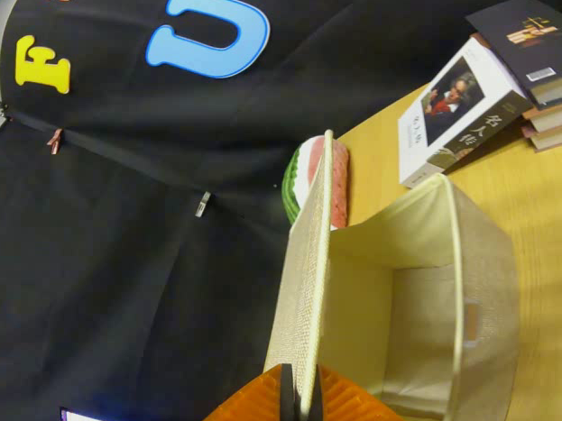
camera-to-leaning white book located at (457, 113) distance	32.9 cm
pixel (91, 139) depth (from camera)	98.7 cm
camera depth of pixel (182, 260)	104.5 cm
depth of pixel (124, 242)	97.1 cm
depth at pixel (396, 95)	68.0 cm
